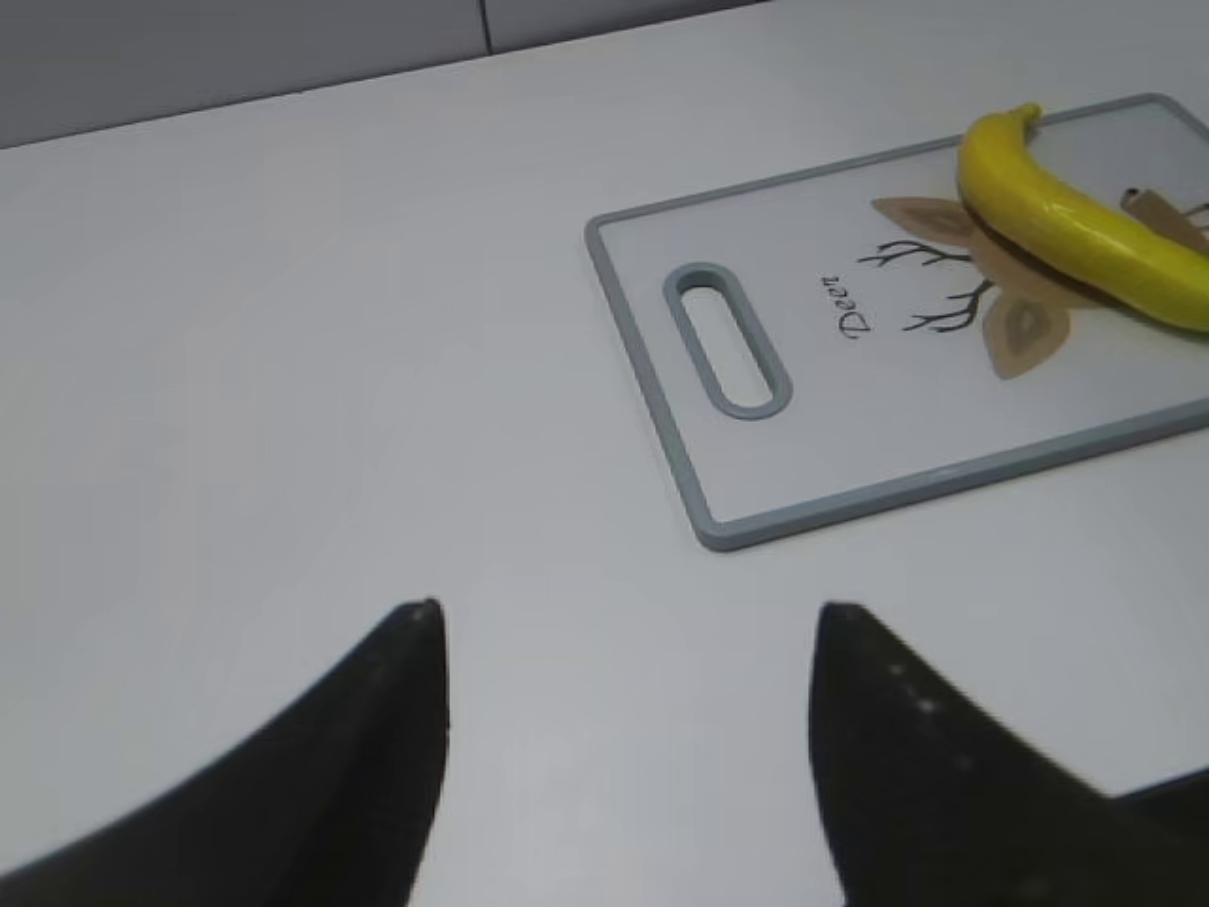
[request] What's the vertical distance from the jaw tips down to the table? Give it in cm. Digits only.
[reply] 22.8
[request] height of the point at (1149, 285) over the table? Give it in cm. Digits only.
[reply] 3.0
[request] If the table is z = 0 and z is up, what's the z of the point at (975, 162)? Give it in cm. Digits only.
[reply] 3.2
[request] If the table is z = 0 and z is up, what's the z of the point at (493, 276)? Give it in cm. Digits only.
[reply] 0.0
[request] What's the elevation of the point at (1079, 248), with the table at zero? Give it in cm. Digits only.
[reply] 3.3
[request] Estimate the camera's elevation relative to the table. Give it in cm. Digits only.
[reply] 34.1
